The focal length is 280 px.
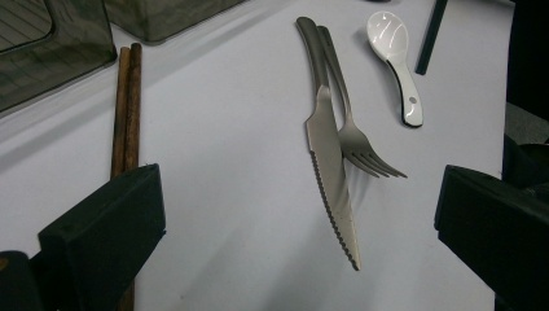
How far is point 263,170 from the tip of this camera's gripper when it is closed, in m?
0.052

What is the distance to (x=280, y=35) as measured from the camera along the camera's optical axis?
0.253 metres

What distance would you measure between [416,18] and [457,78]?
0.361 ft

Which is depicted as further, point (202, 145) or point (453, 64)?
point (453, 64)

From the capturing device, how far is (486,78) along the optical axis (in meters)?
0.277

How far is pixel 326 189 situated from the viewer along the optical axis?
0.160 m

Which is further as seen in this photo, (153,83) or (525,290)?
(153,83)

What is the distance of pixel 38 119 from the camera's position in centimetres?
15.5

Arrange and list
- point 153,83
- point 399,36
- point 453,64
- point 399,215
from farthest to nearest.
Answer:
point 453,64 > point 399,36 > point 153,83 > point 399,215

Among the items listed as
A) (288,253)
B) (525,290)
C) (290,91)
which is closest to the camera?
(525,290)

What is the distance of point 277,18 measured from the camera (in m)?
0.271

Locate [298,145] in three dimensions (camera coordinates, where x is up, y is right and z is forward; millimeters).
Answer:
(6, 15, 180)

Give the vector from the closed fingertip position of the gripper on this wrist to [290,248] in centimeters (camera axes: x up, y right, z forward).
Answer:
(-3.8, -0.2, 2.6)

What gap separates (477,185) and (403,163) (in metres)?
0.121

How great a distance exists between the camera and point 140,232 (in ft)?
0.244

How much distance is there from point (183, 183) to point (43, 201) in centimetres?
6.3

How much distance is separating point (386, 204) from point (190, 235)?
0.363 feet

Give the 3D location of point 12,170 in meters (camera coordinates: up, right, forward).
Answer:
(-0.007, -0.128, 0.136)

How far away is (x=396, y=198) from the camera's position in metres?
0.169

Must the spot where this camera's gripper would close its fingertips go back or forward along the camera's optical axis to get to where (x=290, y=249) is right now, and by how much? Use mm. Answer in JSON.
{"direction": "forward", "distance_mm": 25}

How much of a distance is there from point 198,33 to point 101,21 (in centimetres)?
7.9

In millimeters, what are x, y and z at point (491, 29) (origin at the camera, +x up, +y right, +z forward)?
(161, 275, 354)

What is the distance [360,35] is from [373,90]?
0.278ft

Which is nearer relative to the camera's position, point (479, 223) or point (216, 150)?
point (479, 223)

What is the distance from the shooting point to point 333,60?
0.238 m

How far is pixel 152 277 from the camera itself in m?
0.120

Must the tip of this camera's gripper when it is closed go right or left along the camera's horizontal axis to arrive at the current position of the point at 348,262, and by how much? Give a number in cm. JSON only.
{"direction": "right", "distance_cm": 2.8}
